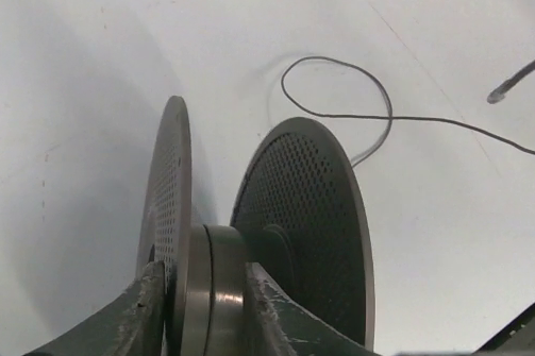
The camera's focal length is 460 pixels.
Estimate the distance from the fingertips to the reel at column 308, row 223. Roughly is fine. It's 60 millimetres.
